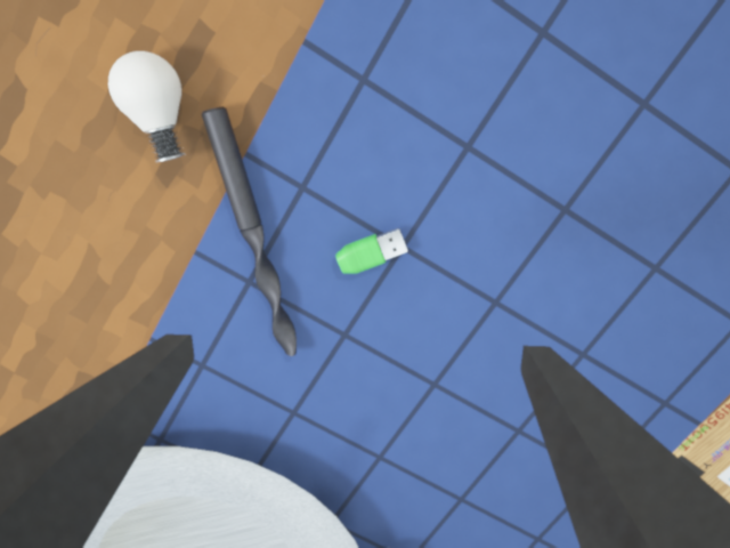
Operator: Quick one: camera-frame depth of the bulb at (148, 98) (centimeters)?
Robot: 21.9 cm.
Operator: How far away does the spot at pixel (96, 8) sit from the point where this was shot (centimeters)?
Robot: 23.3 cm.
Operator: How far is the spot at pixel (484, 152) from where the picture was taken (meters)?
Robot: 0.246 m.
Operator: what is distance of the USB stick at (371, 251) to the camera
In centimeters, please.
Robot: 25.4 cm.
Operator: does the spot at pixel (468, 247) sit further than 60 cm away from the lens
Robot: No.
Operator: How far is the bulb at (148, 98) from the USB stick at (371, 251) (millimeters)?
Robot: 117 mm.
